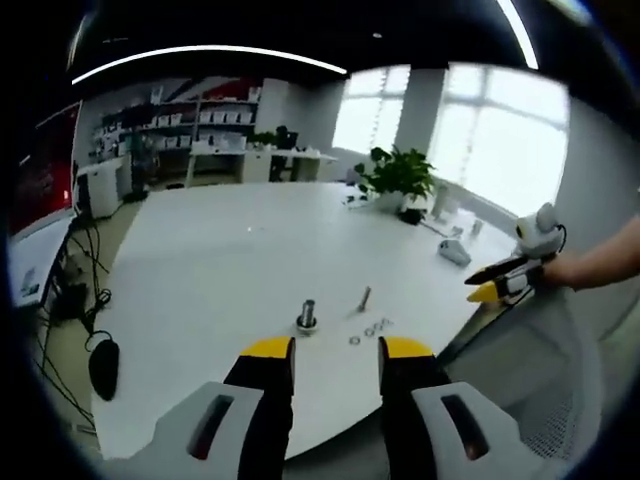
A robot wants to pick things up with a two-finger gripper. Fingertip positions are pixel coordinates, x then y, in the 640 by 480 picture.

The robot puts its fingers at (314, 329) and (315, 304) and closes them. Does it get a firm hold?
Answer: Yes

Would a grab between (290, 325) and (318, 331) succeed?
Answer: No

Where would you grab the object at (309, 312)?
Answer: [[293, 314], [320, 319]]

